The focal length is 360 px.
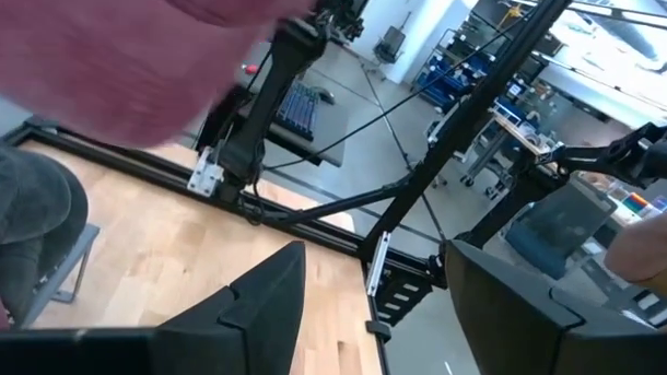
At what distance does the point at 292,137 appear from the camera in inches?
43.77

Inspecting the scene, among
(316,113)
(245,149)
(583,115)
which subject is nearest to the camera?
(245,149)

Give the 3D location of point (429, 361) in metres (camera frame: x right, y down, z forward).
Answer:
(0.554, 1.006, 2.017)

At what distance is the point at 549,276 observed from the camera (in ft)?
8.919

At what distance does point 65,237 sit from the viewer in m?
0.369

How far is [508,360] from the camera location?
0.239ft

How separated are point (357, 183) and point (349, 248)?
2403 mm

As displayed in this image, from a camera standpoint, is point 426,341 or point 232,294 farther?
point 426,341

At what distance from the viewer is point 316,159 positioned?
1.142 metres

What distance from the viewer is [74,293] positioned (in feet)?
1.580

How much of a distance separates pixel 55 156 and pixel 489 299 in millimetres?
793

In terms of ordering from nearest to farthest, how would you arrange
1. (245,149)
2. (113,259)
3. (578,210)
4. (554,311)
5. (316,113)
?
(554,311), (113,259), (245,149), (316,113), (578,210)

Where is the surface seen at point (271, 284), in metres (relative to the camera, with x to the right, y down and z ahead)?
(-0.013, 0.021, 0.075)

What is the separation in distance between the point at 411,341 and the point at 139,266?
1870 mm

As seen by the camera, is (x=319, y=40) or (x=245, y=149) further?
(x=245, y=149)

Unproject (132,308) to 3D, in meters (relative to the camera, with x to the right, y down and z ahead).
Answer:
(-0.288, 0.174, 0.510)

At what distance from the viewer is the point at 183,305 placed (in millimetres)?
553

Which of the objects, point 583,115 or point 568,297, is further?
point 583,115

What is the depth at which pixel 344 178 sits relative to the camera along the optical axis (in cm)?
323.4

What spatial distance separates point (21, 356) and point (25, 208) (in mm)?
363

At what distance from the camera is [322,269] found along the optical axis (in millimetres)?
789

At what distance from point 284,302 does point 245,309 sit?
0.060ft

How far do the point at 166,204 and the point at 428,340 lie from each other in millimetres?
1943
